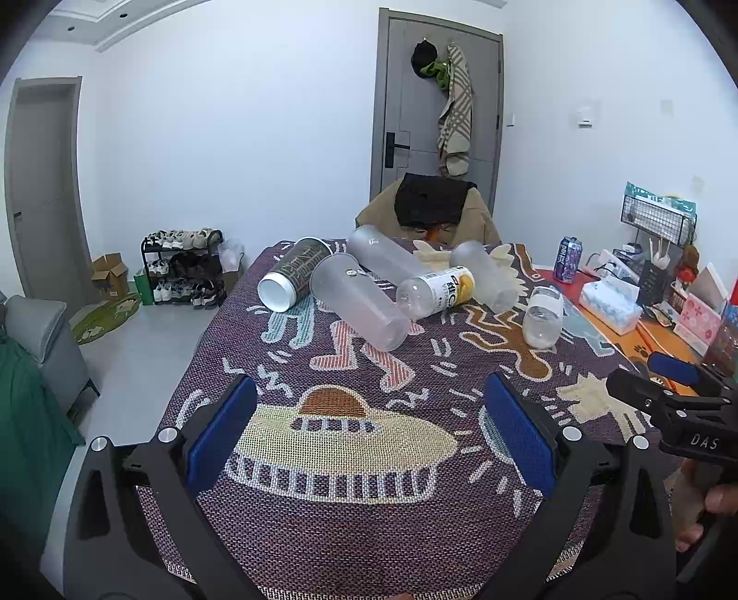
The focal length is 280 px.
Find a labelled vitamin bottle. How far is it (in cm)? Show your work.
Pixel: (438, 291)
Edge pixels: (429, 273), (441, 311)
Apparent span = sqrt((441 - 429)**2 + (311 - 273)**2) = 40 px
True span ~ 6.0 cm
Distance = focal length * true span / apparent span = 280 * 6.0 / 40 = 42.0 cm
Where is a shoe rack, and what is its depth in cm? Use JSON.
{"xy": [185, 268], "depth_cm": 166.7}
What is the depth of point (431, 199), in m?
1.078
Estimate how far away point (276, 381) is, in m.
0.303
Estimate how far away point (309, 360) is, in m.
0.340
